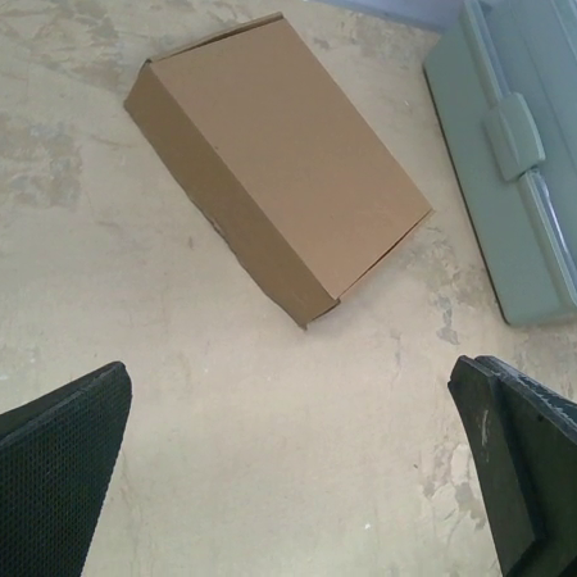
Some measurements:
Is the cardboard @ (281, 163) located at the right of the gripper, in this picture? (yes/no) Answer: No.
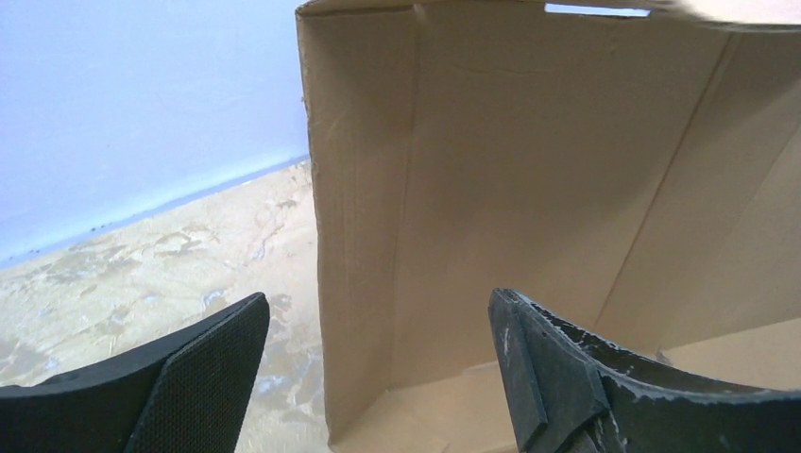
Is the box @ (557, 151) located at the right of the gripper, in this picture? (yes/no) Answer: Yes.
